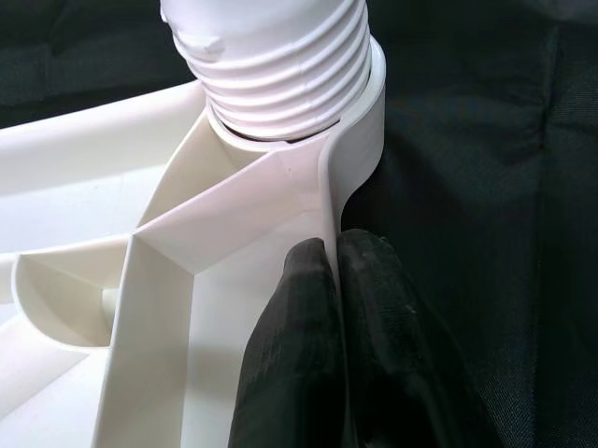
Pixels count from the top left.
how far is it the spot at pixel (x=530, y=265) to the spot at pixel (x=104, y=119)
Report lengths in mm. 172 millimetres
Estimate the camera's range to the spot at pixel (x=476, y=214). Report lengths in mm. 121 millimetres
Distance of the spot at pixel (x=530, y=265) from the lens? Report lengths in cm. 11.0 centimetres
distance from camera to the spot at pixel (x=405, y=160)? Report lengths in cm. 13.4 centimetres
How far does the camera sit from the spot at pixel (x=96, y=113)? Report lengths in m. 0.168 metres
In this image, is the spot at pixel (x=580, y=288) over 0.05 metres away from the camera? Yes
